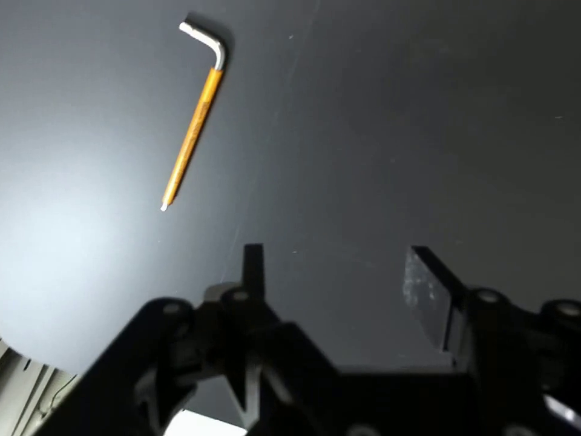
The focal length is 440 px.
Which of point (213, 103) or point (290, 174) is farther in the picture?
point (290, 174)

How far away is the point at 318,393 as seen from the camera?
80 millimetres

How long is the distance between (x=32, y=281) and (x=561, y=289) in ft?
1.77

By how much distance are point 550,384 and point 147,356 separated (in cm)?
10.3

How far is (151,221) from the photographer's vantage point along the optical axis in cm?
40.7

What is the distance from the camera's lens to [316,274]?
0.42m

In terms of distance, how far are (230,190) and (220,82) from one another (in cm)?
9.5

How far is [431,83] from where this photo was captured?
28.5 cm

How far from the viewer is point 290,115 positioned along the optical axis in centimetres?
31.3

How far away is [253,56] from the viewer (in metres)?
0.29

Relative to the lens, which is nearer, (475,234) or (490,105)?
(490,105)

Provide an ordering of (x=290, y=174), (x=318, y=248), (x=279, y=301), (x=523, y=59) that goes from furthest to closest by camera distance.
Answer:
(x=279, y=301) > (x=318, y=248) > (x=290, y=174) > (x=523, y=59)

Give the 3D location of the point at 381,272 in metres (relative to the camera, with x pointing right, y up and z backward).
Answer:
(0.080, -0.049, -0.401)

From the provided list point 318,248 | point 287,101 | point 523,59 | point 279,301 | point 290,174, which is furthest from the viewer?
point 279,301

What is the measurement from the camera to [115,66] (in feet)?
1.01

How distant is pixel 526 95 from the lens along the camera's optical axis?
28.2 cm

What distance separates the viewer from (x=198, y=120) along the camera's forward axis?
325 millimetres

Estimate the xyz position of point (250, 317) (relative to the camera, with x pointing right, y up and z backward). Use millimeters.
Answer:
(-10, -25, -112)

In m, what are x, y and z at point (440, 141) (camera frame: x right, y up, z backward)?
(0.101, 0.052, -0.310)

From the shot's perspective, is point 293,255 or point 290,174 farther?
point 293,255

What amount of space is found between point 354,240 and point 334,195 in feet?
0.16

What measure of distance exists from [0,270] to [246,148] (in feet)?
1.20

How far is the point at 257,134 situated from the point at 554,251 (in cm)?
24.4
